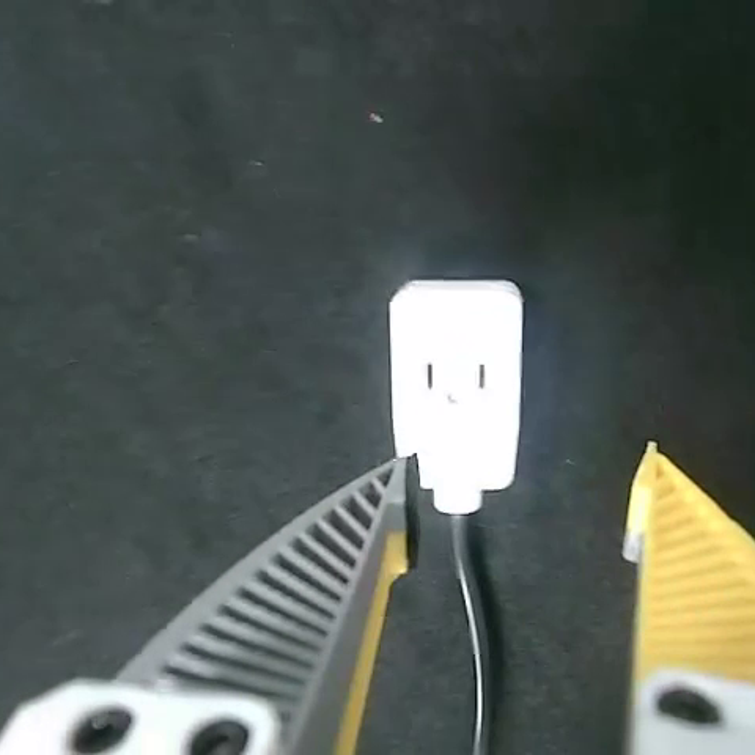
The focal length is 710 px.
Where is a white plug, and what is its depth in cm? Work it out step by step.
Location: (456, 329)
Edge pixels: (392, 397), (519, 397)
Span in pixels = 519 − 392 = 127 px
Real span ≈ 3.0 cm
Depth = focal length × real span / span in pixels = 710 × 3.0 / 127 = 16.8 cm
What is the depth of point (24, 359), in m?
0.193
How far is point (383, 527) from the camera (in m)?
0.111
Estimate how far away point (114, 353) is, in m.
0.190
